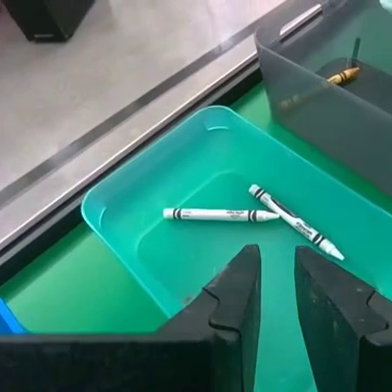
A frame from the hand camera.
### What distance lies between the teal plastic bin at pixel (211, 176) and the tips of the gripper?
Looks like 8.0 inches.

